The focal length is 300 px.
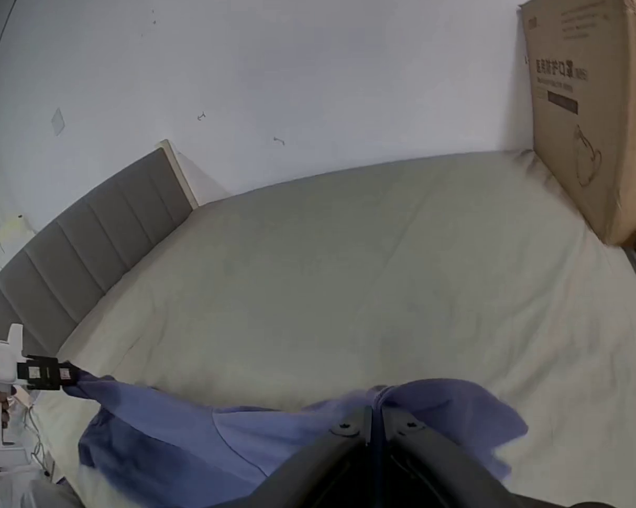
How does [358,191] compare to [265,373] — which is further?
[358,191]

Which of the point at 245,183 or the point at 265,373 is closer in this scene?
the point at 265,373

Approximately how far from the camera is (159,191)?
1274 mm

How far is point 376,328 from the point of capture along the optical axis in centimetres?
39.7

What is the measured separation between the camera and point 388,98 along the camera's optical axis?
2.986 ft

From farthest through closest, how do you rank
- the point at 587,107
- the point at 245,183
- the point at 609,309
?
the point at 245,183
the point at 587,107
the point at 609,309

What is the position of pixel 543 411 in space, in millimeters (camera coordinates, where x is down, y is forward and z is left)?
(160, 209, -220)

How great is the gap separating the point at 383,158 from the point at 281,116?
1.401 feet

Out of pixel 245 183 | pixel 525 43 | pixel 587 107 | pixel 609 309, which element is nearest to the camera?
pixel 609 309

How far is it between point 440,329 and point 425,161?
2.335ft

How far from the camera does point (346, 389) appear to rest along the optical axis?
0.33 metres

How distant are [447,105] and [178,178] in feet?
4.04

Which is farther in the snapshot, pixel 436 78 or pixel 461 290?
pixel 436 78

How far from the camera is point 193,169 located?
1.38 metres

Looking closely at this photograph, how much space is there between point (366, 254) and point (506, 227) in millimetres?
275

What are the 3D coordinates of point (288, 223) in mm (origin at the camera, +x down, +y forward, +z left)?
(-84, 813, 80)

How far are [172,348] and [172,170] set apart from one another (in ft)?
3.59

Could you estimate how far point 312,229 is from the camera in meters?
0.73

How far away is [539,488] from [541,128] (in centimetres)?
90.6

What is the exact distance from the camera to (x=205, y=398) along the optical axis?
397 millimetres

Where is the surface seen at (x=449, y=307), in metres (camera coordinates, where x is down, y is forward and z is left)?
(0.074, 0.377, -0.180)

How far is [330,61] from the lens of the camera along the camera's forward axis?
90.3cm

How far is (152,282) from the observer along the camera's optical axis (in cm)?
85.0
